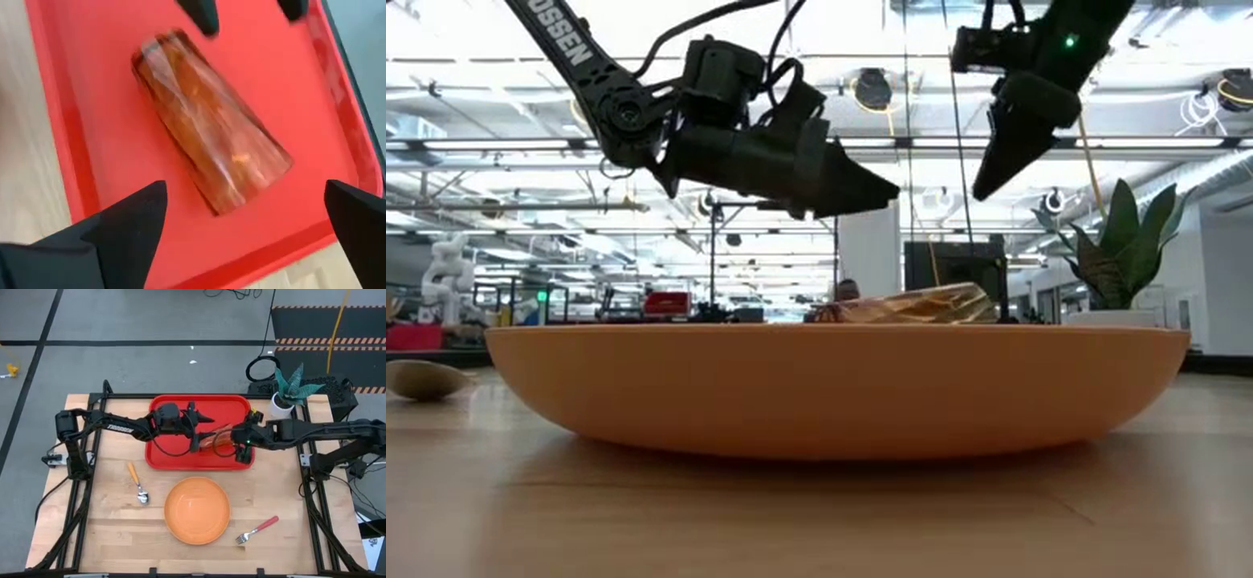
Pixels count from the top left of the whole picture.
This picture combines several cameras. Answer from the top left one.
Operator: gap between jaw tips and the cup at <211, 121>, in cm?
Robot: around 9.7 cm
